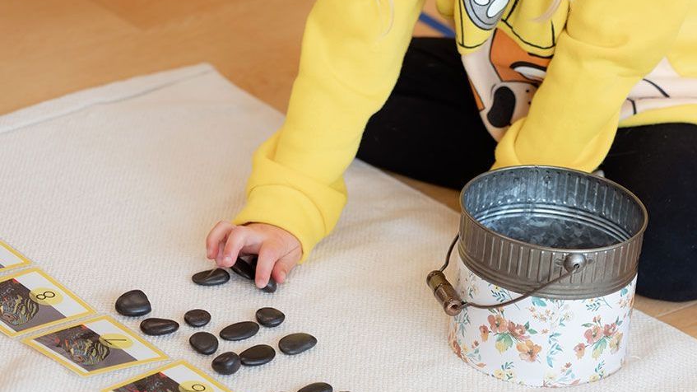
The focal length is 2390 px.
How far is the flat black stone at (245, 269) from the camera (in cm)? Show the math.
Endpoints: (231, 268), (255, 268)
Actual size ≈ 2.2 cm
Size in pixels = 255 − 231 = 24 px
Distance from the camera = focal length × actual size ÷ size in pixels = 2390 × 2.2 ÷ 24 = 219.1 cm
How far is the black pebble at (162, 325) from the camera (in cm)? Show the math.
Endpoints: (139, 326), (179, 328)
Actual size ≈ 3.3 cm
Size in pixels = √((179 − 139)² + (328 − 326)²) = 40 px
Distance from the camera = focal length × actual size ÷ size in pixels = 2390 × 3.3 ÷ 40 = 197.2 cm
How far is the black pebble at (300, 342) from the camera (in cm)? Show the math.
Endpoints: (278, 347), (316, 339)
Actual size ≈ 3.3 cm
Size in pixels = √((316 − 278)² + (347 − 339)²) = 39 px
Distance from the camera = focal length × actual size ÷ size in pixels = 2390 × 3.3 ÷ 39 = 202.2 cm
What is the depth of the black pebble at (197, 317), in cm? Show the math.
Endpoints: (183, 318), (211, 318)
Actual size ≈ 2.4 cm
Size in pixels = 211 − 183 = 28 px
Distance from the camera = focal length × actual size ÷ size in pixels = 2390 × 2.4 ÷ 28 = 204.9 cm
